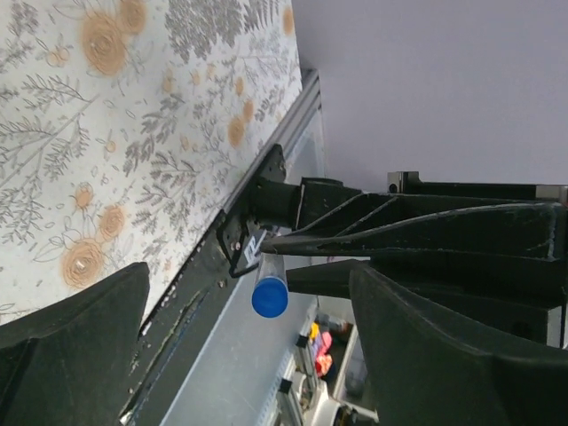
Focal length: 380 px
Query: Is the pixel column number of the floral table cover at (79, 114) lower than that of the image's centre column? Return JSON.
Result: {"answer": "yes"}
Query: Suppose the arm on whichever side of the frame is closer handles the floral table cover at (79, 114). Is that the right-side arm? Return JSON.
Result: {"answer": "no"}
